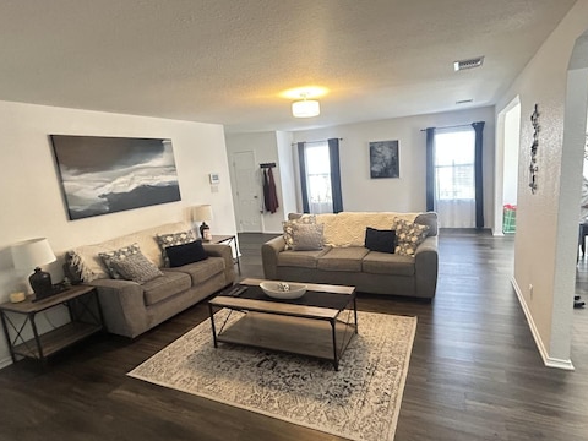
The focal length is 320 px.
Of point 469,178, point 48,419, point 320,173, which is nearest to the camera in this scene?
point 48,419

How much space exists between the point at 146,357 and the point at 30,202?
1.89 meters

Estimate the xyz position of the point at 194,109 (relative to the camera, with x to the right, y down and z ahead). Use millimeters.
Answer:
(-1213, -1367, 4069)

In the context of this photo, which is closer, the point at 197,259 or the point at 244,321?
the point at 244,321

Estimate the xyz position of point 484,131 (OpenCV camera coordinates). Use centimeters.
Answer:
(375, -174, 601)

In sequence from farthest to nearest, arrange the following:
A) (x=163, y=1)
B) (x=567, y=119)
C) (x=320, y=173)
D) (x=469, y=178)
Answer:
(x=320, y=173) → (x=469, y=178) → (x=567, y=119) → (x=163, y=1)

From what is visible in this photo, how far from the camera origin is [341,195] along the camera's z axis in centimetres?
762

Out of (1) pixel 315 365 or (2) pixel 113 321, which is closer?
(1) pixel 315 365

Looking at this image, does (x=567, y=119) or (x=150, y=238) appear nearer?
(x=567, y=119)

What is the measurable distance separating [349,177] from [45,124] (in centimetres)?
555

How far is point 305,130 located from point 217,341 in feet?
19.4

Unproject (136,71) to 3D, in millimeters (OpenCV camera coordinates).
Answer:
(-1142, -1091, 2452)

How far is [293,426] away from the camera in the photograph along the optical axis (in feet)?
6.66

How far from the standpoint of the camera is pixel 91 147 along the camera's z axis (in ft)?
12.5

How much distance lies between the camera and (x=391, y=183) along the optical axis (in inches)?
278

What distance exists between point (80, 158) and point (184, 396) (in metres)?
2.79

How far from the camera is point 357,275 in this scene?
379cm

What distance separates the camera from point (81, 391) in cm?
262

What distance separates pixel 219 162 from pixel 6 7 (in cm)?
426

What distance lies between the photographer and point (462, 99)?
4.71m

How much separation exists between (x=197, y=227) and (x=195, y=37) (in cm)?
366

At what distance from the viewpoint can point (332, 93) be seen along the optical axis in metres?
3.60

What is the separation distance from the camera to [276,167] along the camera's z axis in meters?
7.60
